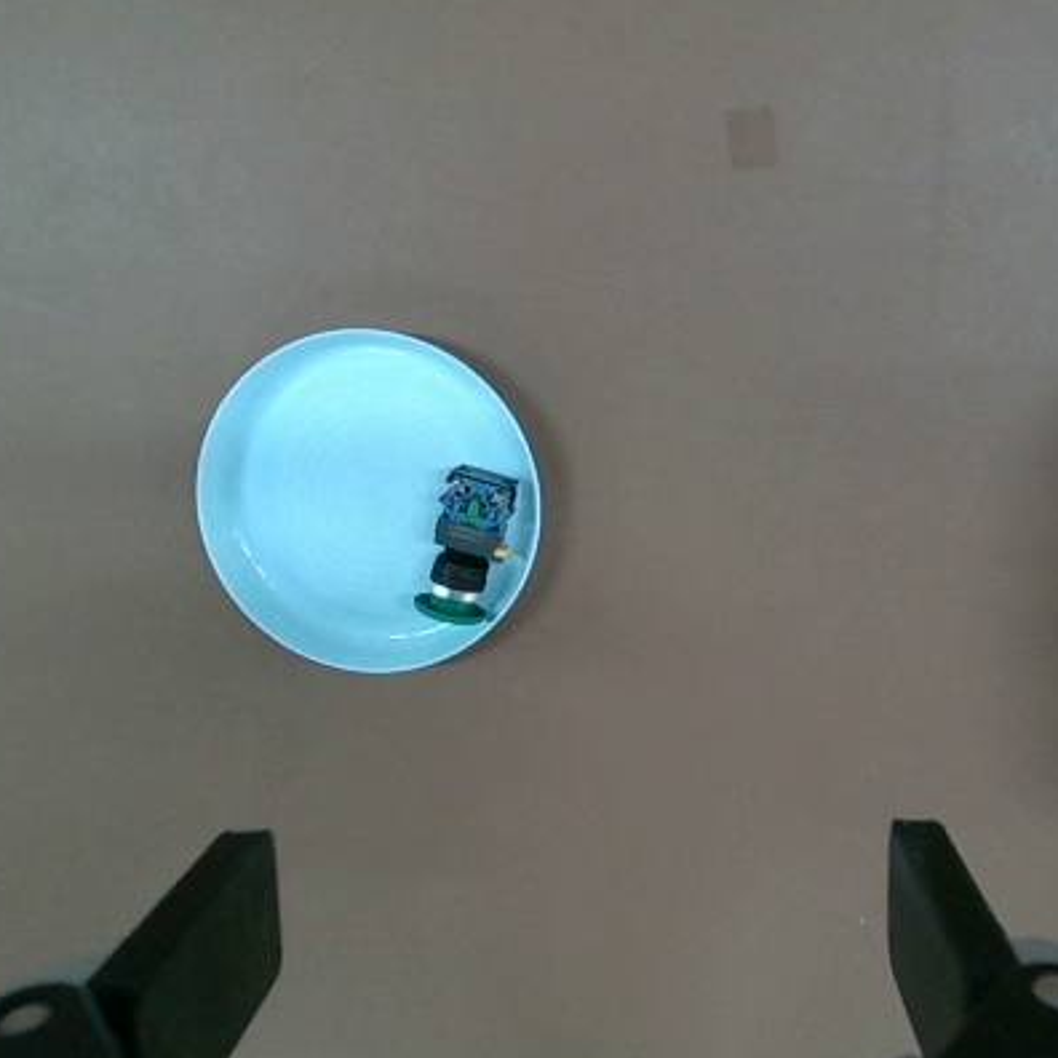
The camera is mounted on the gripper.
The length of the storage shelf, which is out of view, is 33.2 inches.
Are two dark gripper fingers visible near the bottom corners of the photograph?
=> Yes, both are visible.
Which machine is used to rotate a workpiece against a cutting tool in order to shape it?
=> A lathe.
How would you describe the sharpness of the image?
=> The image is slightly soft and grainy, although the main shapes remain clear.
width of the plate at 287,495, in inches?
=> 7.3 inches.
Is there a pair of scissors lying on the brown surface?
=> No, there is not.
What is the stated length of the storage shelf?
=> The storage shelf is stated to be 33.2 inches long.
